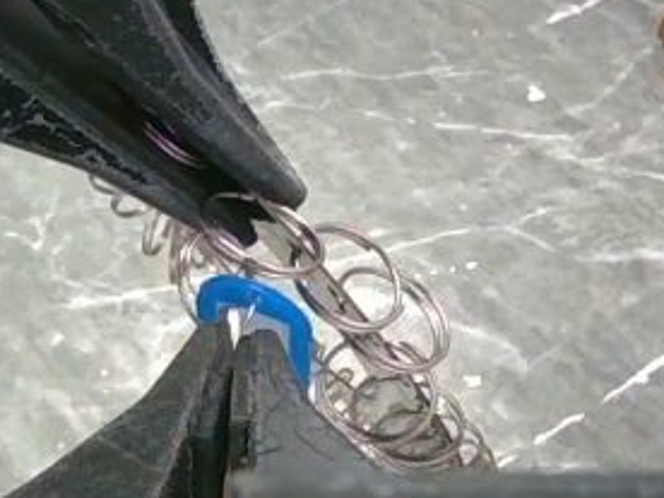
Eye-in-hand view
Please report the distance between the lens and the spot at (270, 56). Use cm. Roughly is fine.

62 cm

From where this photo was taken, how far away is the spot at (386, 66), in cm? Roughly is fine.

62 cm

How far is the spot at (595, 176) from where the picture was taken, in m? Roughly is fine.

0.57 m

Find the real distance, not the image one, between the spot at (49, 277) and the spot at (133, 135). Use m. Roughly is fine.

0.40 m

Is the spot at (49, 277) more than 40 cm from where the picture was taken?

Yep

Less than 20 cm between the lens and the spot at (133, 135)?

Yep

